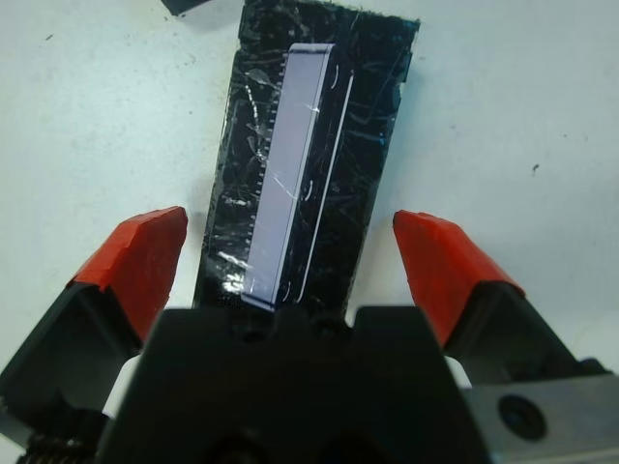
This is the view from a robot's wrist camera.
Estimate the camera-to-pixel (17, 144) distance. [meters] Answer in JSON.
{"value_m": 0.121}

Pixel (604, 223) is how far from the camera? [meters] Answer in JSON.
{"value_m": 0.118}

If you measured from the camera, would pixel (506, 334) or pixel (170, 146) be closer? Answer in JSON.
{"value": "pixel (506, 334)"}

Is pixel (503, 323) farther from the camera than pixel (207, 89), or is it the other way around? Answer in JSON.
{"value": "pixel (207, 89)"}

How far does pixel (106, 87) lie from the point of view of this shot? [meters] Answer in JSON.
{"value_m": 0.117}

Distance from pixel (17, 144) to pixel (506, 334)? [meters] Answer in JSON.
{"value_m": 0.187}

